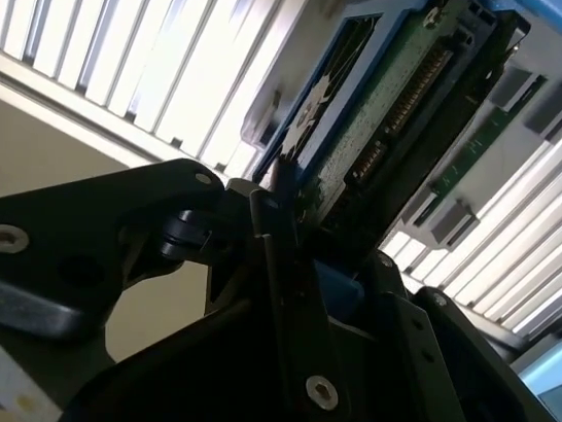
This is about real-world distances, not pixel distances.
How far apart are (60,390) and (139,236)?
0.132ft

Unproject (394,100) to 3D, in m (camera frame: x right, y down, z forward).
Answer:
(0.031, -0.030, 0.109)

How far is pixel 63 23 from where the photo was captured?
300 millimetres

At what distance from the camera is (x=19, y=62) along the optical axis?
318 millimetres

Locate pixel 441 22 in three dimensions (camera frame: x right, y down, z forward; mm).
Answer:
(42, -49, 105)

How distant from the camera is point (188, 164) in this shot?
11.5 centimetres

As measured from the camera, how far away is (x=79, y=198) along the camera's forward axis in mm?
85

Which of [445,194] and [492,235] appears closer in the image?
[445,194]

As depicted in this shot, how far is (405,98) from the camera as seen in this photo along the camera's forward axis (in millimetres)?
108

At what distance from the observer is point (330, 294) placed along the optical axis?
0.12 meters

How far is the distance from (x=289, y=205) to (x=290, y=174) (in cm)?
2.0

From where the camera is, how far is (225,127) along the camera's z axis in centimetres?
32.9

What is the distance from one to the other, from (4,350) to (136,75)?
0.952ft

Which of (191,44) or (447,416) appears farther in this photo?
(191,44)

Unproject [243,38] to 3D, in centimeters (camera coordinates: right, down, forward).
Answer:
(-2.7, -12.5, 29.5)

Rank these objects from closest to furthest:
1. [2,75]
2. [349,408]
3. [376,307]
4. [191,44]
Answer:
[349,408] → [376,307] → [191,44] → [2,75]

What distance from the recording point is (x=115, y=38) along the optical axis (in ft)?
0.99

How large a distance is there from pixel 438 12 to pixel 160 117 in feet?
0.86

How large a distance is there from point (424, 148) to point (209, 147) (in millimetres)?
253

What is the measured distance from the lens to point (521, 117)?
0.973 ft

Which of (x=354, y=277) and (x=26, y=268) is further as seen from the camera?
(x=354, y=277)

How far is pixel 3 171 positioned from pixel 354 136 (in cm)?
36.2

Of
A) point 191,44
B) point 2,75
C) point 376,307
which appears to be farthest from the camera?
point 2,75
